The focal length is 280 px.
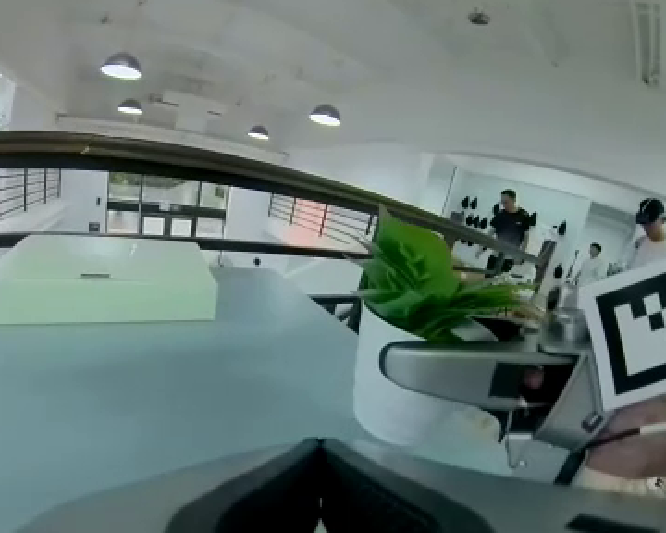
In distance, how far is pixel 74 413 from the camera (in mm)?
158

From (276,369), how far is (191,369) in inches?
3.86

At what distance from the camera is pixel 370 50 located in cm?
393.9

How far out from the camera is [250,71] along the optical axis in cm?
489.7

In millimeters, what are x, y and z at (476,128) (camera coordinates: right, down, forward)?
(2017, -1970, 3594)

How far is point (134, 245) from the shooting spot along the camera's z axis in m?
0.432

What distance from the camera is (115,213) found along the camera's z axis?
6065 millimetres

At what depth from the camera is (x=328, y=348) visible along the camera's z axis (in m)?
0.389

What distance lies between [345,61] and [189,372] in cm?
549.1

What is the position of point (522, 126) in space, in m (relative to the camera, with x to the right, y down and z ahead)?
(2.441, -1.846, 3.120)

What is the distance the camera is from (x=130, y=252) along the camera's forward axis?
0.392 meters

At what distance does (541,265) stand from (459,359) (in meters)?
3.497

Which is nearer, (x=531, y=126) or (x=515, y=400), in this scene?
(x=515, y=400)

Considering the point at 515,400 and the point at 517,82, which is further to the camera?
the point at 517,82

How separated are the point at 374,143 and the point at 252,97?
311.2cm

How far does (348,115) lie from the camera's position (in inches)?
211.86

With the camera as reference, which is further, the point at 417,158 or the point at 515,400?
the point at 417,158
